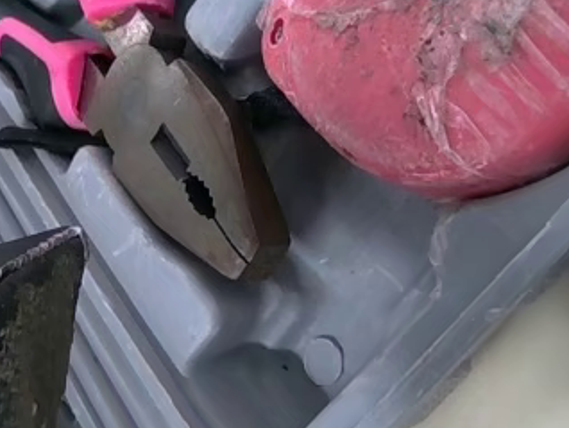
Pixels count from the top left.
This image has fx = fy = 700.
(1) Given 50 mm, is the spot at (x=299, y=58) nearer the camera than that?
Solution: no
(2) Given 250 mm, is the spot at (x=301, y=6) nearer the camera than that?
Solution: yes
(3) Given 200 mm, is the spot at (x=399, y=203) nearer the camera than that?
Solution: yes
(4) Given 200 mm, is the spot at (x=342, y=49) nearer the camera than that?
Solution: yes
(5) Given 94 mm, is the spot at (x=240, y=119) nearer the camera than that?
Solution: no
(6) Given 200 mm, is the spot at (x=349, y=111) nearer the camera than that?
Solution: yes
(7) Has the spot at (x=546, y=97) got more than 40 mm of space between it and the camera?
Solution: yes
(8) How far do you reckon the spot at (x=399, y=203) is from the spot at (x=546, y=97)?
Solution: 30 mm
